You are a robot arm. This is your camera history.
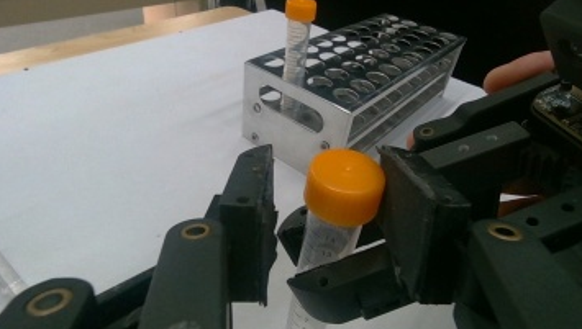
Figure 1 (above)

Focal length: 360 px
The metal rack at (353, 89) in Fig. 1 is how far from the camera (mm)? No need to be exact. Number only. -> 267
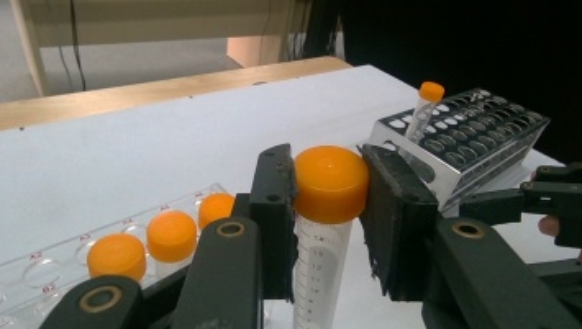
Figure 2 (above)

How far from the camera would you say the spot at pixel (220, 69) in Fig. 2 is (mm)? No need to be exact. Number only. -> 2244
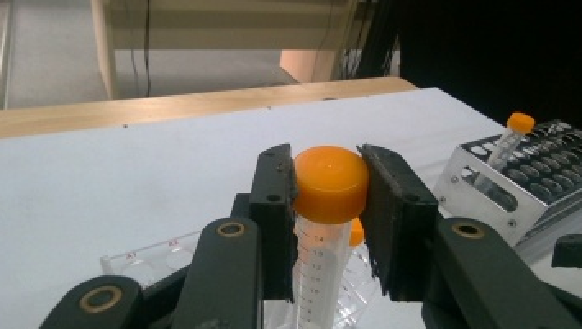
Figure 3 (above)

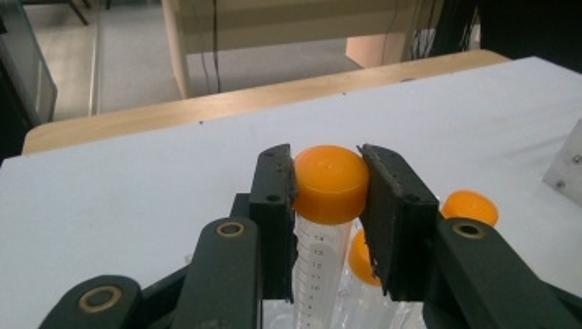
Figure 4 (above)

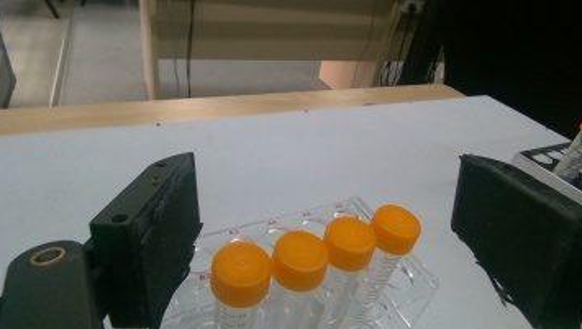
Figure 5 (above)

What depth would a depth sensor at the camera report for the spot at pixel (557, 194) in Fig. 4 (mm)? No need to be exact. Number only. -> 342
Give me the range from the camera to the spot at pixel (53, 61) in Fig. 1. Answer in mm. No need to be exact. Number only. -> 439
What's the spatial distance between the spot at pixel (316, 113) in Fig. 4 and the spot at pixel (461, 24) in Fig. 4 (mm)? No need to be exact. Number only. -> 1350
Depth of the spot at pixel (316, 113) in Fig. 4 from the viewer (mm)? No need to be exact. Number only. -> 450
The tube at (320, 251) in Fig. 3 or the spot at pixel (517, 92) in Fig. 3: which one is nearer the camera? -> tube at (320, 251) in Fig. 3
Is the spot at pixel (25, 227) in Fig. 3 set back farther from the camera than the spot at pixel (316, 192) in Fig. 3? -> yep
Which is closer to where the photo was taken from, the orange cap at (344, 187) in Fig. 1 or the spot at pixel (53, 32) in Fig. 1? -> orange cap at (344, 187) in Fig. 1
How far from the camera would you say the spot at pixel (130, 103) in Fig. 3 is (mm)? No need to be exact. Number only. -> 504
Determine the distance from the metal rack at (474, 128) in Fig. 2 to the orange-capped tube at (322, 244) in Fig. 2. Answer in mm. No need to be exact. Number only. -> 357
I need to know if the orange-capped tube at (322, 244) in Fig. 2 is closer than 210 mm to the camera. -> yep
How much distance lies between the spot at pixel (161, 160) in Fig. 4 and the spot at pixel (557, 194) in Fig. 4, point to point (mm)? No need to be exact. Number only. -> 393
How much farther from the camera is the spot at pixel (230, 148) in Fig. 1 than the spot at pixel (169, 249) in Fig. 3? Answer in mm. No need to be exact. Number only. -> 55
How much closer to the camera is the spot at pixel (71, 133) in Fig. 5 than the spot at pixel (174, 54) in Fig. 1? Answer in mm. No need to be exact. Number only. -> 75
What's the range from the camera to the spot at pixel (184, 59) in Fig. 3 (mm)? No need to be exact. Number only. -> 2343
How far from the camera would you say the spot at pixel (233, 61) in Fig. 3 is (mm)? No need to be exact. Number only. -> 2464
